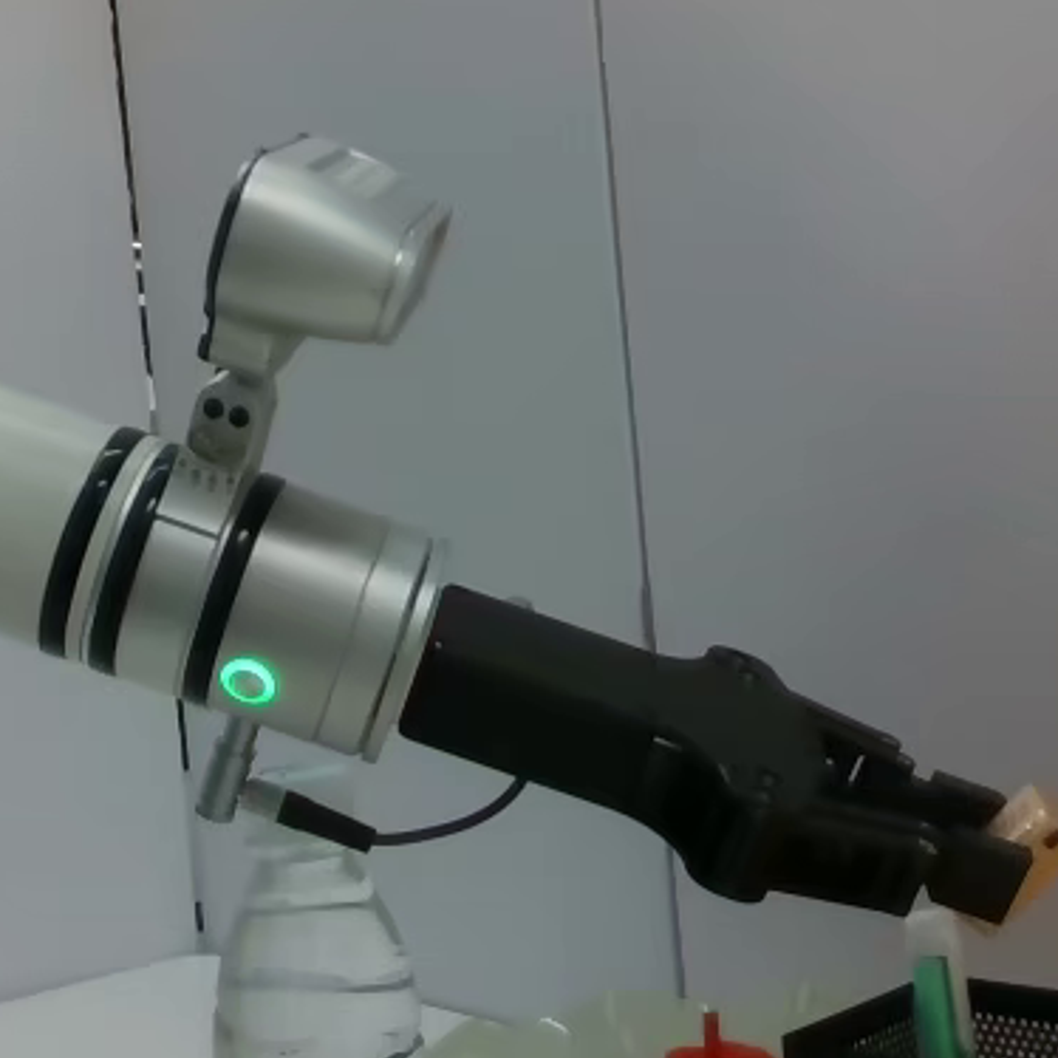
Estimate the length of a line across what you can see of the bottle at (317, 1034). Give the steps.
True span ≈ 5.8 cm
Edge pixels: (216, 1042), (419, 1027)
Apparent span = √((419 - 216)² + (1042 - 1027)²) = 204 px
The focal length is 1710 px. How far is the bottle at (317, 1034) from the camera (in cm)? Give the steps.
Distance from the camera = focal length × true span / apparent span = 1710 × 5.8 / 204 = 48.6 cm
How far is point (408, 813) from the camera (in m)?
0.908
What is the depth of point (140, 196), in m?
1.062
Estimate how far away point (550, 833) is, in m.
0.823
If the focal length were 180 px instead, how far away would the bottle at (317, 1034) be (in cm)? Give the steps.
Distance from the camera = focal length × true span / apparent span = 180 × 5.8 / 204 = 5.1 cm
